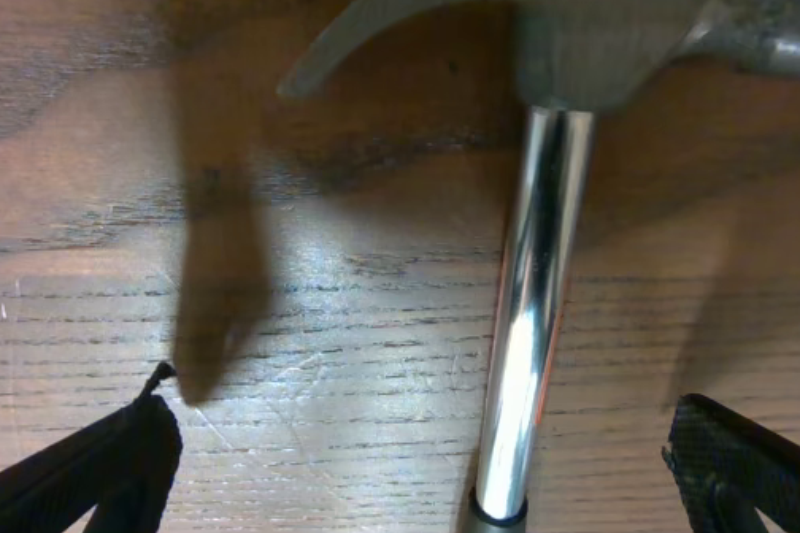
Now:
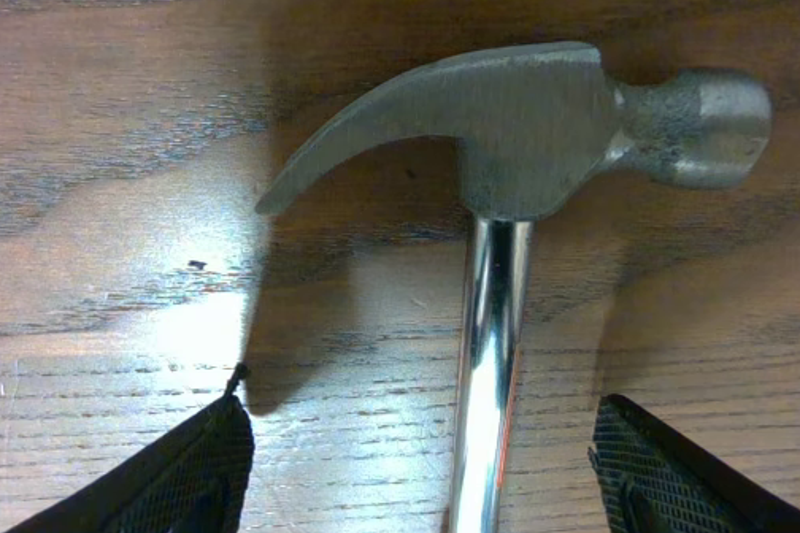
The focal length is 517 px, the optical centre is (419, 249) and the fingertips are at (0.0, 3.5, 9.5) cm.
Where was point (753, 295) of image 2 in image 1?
out of view
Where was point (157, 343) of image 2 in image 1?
[168, 262]
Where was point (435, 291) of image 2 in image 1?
[475, 206]
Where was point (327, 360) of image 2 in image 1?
[352, 285]
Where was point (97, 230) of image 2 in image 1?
[99, 131]
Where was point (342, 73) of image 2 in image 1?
out of view
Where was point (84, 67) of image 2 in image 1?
out of view
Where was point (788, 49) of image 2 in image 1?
out of view
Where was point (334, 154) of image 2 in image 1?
[373, 22]
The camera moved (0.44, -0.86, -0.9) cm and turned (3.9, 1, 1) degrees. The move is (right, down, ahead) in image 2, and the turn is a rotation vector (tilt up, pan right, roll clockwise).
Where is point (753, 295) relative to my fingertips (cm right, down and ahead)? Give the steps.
In image 1: out of view, so can't triangulate
Depth by eye ≈ 9.2 cm
Right of the camera = (x - centre x) × depth / focal length = (753 - 419) × 9.2 / 517 = 5.9 cm
Down from the camera = (y - centre y) × depth / focal length = (295 - 249) × 9.2 / 517 = 0.8 cm
Offset = (right, down, depth) - fingertips = (5.9, 0.8, 9.2) - (0.0, 3.5, 9.5) = (5.9, -2.7, -0.3) cm
If I closed now, would that point be between the fingertips? no
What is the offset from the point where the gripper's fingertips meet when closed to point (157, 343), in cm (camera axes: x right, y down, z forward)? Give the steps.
In image 1: (168, 262)
Lens distortion: small
Corrected for the turn = (168, 262) rotated by (-3.9, -1, -1) degrees = (156, 302)
Shift in y = 302 - 343 = -41 px
Pixels from centre = 302 - 249 = 53 px
Depth = (focal length × move down - pixels from centre × move ahead) / shift = (517 × (-0.86) - 53 × (-0.9)) / (-41) = (-444.62 - (-47.7)) / (-41) = -396.92 / (-41) = 9.7 cm
Right of the camera = (x - centre x) × depth / focal length = (157 - 419) × 9.7 / 517 = -4.9 cm
Down from the camera = (y - centre y) × depth / focal length = (343 - 249) × 9.7 / 517 = 1.8 cm
Offset = (right, down, depth) - fingertips = (-4.9, 1.8, 9.7) - (0.0, 3.5, 9.5) = (-4.9, -1.7, 0.2) cm
If I closed now, would that point be between the fingertips? maybe
